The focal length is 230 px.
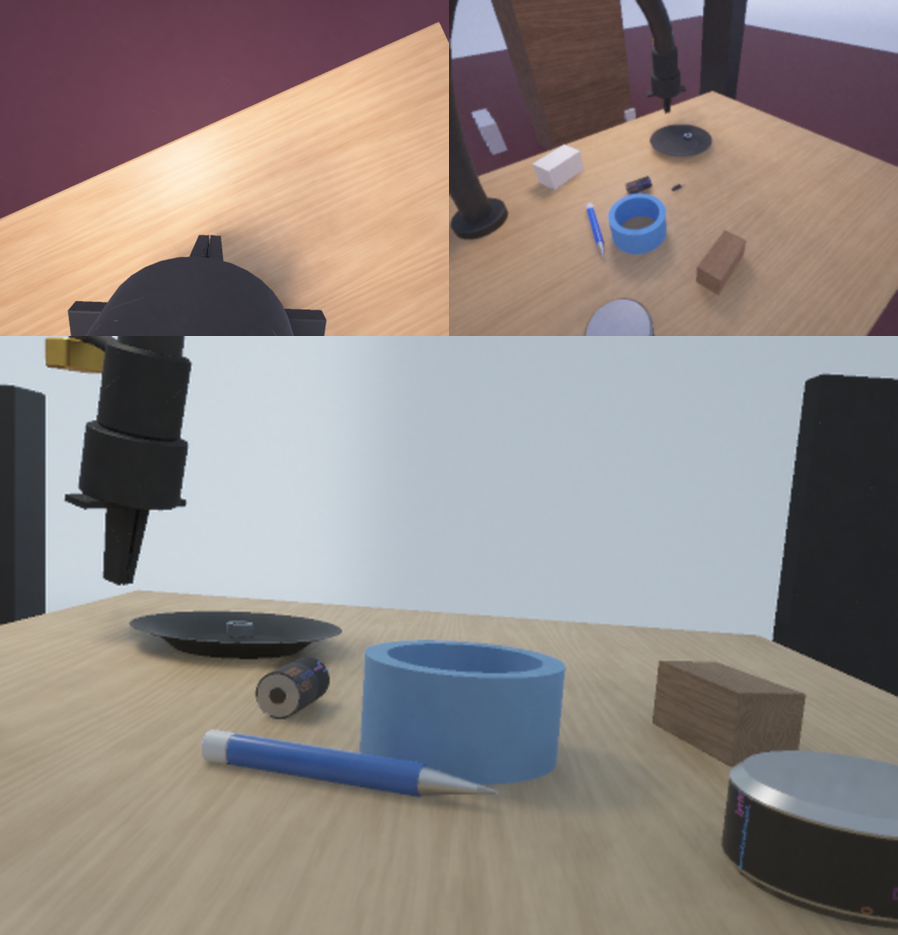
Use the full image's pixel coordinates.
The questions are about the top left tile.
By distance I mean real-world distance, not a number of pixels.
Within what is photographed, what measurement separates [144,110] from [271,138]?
0.809m

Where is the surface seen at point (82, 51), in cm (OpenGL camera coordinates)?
(-55.2, 45.4, -89.9)

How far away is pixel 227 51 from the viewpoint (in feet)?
3.024

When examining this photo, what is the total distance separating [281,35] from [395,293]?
3.199ft

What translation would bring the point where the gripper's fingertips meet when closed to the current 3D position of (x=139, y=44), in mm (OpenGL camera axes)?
(-324, 541, -745)

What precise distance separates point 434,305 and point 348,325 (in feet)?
0.265

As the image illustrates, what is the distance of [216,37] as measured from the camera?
0.921 meters

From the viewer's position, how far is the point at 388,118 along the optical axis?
0.691 feet

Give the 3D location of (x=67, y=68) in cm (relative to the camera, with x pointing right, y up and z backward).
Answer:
(-61.0, 38.4, -89.5)

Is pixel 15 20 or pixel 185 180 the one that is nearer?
pixel 185 180

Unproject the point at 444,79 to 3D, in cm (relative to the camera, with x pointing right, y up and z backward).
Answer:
(20.3, 8.2, -21.3)

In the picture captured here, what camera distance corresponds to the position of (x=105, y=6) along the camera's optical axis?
905mm

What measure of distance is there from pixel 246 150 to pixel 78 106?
36.60 inches

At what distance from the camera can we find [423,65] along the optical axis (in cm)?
21.3

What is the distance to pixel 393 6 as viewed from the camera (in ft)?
3.127

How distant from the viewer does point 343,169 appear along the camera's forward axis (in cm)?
20.8

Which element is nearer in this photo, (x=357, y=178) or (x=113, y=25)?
(x=357, y=178)

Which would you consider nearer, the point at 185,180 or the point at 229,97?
the point at 185,180

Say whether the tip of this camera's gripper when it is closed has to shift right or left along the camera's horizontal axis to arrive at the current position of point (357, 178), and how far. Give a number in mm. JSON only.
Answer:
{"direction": "right", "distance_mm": 130}

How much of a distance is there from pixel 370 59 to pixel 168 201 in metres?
0.223

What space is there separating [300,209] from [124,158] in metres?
0.832

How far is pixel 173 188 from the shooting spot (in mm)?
202

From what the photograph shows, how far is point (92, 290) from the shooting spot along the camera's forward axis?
19.7 centimetres

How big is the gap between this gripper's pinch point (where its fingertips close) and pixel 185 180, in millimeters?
64
